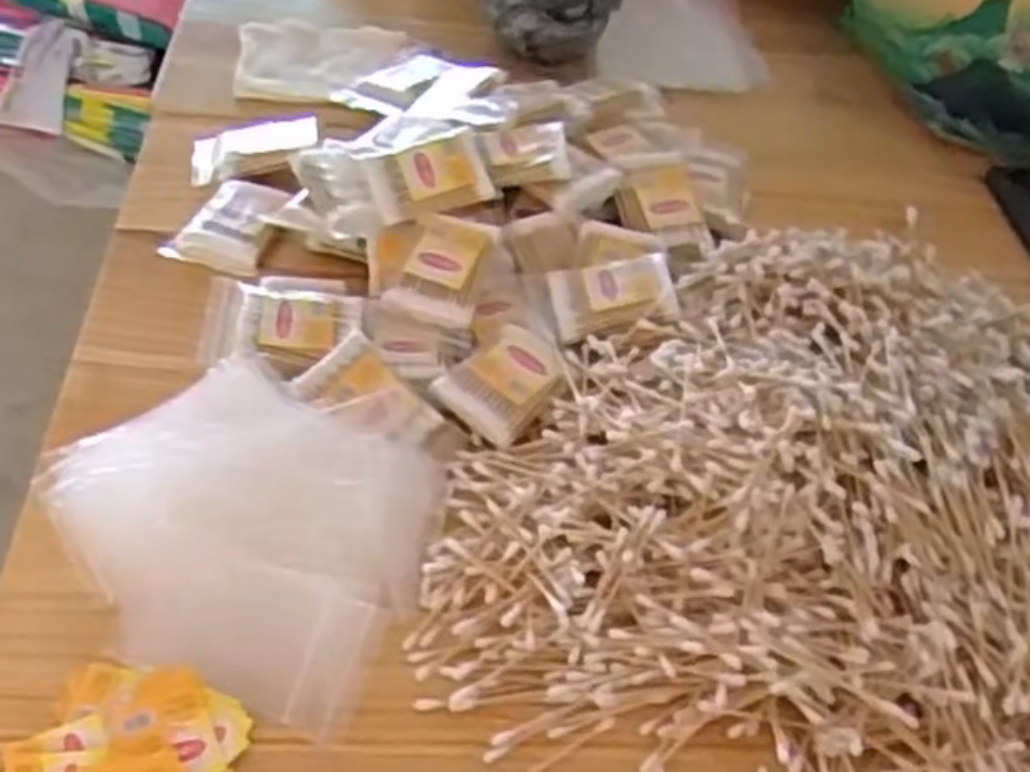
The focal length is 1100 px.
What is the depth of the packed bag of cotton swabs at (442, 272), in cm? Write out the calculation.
Edge pixels: (373, 250), (493, 278)
Physical size ≈ 7.6 cm
Size in the image = √((493 - 373)² + (278 - 250)²) = 123 px
Depth = focal length · physical size / size in the image = 1100 · 7.6 / 123 = 68.0 cm
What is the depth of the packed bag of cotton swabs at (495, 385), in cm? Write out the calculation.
Edge pixels: (541, 335), (463, 424)
Physical size ≈ 6.7 cm
Size in the image = √((541 - 463)² + (424 - 335)²) = 118 px
Depth = focal length · physical size / size in the image = 1100 · 6.7 / 118 = 62.5 cm
